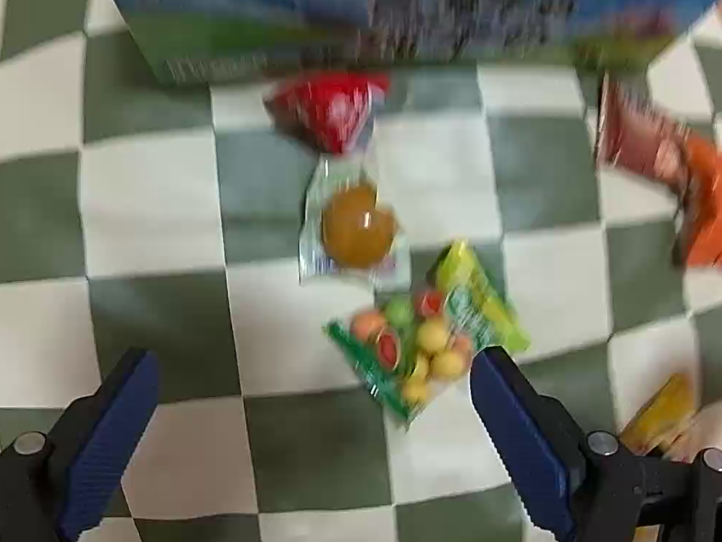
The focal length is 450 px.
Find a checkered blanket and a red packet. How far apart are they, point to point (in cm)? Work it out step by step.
Checkered blanket: pixel (48, 210), depth ≈ 22.3 cm
Red packet: pixel (331, 108), depth ≈ 21.8 cm
Difference across the image ≈ 16.8 cm
Depth difference = 22.3 - 21.8 = 0.5 cm
Straight-line distance = √(difference across the image² + depth difference²) = √(16.8² + 0.5²) = 16.8 cm
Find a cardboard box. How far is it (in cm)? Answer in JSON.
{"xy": [214, 9], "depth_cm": 16.4}
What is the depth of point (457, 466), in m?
0.220
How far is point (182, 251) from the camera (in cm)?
22.8
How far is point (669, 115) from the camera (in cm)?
24.6
